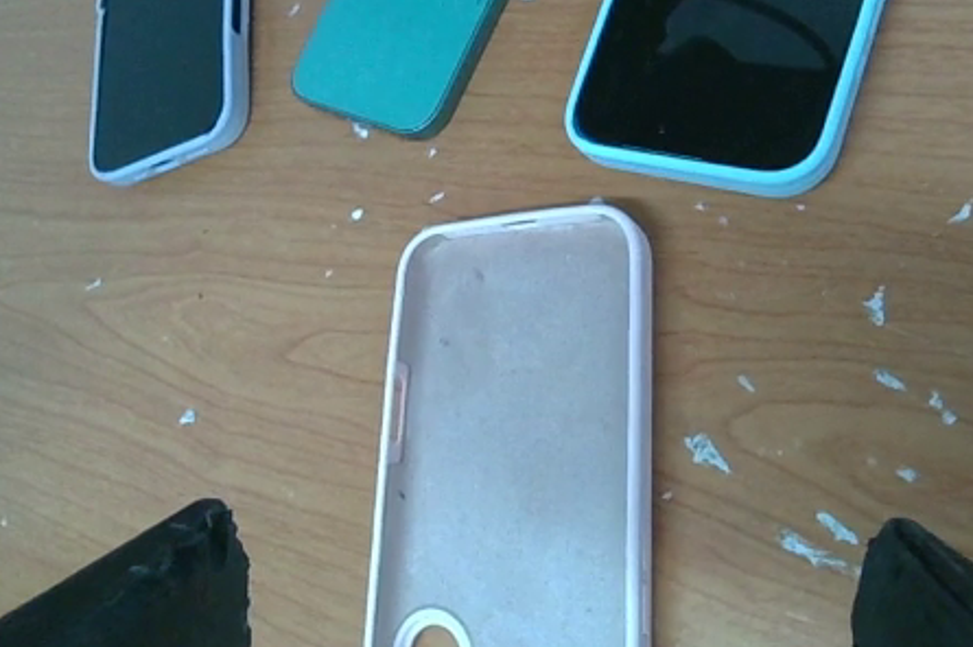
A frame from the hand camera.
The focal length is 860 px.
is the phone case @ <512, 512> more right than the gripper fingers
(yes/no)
no
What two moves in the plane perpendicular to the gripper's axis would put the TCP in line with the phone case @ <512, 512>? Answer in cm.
1.1 cm left / 9.1 cm down
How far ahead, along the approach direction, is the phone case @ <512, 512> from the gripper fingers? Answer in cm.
9.8 cm
